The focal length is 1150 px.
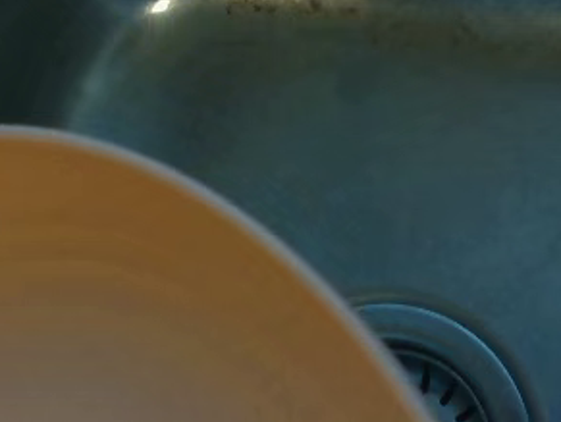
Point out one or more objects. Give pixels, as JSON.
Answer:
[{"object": "drain", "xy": [459, 401]}]

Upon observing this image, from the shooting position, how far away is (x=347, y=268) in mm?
436

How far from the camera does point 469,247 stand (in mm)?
420

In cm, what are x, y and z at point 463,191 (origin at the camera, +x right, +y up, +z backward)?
(6.7, 0.7, -42.7)

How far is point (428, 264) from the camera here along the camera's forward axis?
42.3cm

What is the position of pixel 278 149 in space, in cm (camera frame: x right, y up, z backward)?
(-0.1, 2.5, -46.2)

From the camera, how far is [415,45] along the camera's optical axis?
17.69 inches

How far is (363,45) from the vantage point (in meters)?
0.46

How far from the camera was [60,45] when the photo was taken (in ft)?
1.65

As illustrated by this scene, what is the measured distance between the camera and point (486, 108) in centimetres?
43.1

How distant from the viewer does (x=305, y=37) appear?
470 millimetres
